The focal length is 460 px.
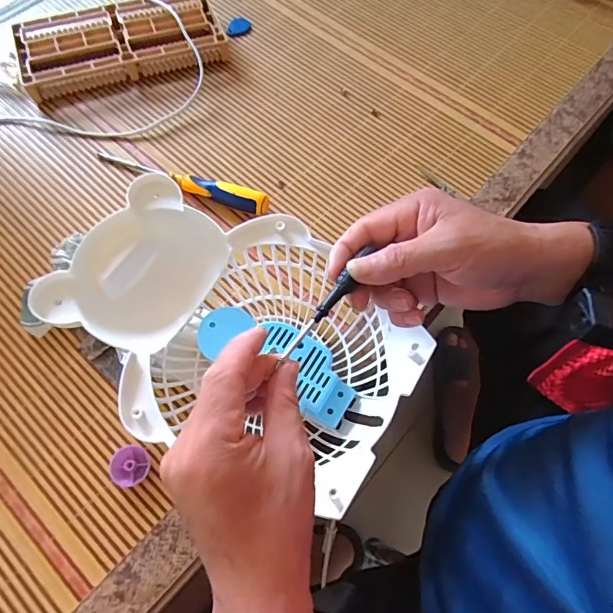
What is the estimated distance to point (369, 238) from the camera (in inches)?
13.20

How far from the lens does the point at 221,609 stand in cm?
24.0

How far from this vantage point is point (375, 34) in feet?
2.153

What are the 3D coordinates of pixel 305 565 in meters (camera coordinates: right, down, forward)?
(0.000, 0.137, 0.242)

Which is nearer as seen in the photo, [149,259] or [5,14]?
[149,259]

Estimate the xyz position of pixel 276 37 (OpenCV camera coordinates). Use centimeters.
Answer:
(-4.4, -39.2, 66.3)

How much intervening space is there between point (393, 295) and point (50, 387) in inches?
13.81

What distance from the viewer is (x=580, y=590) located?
8.69 inches

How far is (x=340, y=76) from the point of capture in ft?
2.068

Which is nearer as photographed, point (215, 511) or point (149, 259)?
point (215, 511)

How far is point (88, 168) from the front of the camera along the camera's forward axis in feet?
1.837

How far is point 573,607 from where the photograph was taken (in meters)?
0.214

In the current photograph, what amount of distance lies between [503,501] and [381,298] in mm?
169

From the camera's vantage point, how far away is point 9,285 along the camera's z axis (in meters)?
0.493

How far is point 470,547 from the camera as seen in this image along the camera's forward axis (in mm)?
348

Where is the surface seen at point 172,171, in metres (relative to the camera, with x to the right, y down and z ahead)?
(-0.161, -0.163, 0.550)

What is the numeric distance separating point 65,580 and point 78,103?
0.550m

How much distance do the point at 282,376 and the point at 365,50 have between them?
550mm

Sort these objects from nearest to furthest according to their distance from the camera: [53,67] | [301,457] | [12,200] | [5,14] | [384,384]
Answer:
[301,457], [384,384], [12,200], [53,67], [5,14]

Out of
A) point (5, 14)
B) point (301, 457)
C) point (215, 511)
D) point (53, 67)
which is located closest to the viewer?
point (215, 511)

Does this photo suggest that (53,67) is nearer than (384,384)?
No

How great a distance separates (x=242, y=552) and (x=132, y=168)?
47.2 cm

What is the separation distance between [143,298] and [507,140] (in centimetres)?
48.3
